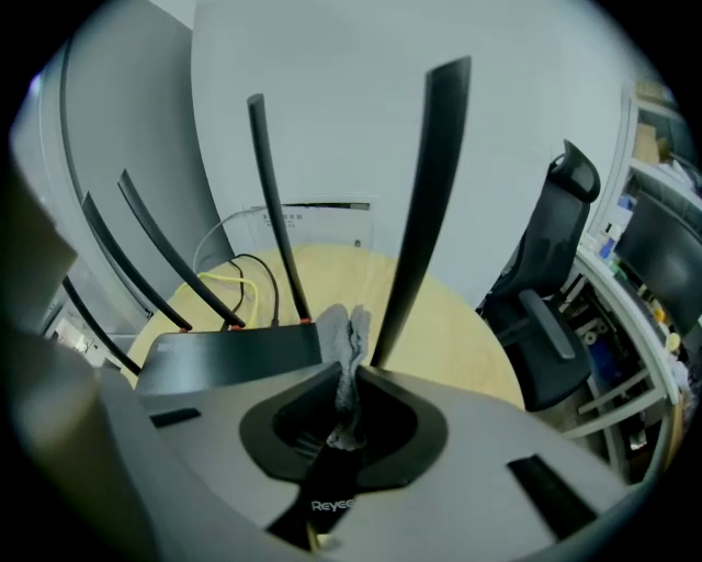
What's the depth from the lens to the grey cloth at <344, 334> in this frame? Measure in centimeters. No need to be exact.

12 centimeters

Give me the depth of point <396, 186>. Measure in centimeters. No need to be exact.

34 centimeters

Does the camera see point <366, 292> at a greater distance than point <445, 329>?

yep

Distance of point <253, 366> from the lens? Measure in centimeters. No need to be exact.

13 centimeters

